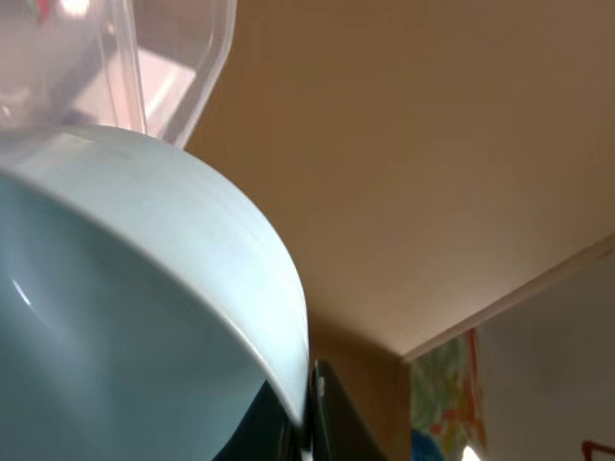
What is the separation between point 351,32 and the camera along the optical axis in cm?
49.9

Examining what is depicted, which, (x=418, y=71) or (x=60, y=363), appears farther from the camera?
(x=418, y=71)

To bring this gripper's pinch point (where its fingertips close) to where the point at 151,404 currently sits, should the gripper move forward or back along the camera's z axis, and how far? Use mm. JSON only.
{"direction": "forward", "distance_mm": 41}

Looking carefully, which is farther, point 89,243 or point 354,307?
point 354,307

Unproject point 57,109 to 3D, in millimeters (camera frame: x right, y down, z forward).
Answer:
(-172, -83, 282)

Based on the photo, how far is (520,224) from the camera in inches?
28.57

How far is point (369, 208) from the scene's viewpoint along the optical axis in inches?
29.91

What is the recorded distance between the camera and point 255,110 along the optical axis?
623 millimetres

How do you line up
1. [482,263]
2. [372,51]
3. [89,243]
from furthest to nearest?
[482,263], [372,51], [89,243]

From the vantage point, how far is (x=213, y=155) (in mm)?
719

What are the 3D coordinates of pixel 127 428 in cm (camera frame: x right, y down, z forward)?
(-5.7, 6.3, 13.1)

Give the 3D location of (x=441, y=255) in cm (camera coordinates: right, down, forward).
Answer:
(27.1, 5.0, 84.0)

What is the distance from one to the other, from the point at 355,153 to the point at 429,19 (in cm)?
22.9

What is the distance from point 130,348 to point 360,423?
0.102 m

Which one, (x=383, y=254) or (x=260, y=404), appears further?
(x=383, y=254)

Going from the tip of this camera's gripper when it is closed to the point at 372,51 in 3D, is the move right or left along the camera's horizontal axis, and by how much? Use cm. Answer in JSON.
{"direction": "right", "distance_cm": 8.1}

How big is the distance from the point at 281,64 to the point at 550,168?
0.417 metres

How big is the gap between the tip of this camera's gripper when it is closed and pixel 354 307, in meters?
1.039

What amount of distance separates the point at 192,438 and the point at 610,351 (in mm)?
2232

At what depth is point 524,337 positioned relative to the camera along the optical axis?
192.8 centimetres

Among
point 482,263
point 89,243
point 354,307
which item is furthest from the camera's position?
point 354,307

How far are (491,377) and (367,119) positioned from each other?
1708 millimetres

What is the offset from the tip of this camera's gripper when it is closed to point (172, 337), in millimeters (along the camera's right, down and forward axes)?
(-44, 2, 44)

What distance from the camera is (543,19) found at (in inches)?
17.60

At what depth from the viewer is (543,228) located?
721mm

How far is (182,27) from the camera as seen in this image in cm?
34.1

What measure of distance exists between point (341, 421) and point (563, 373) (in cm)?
224.1
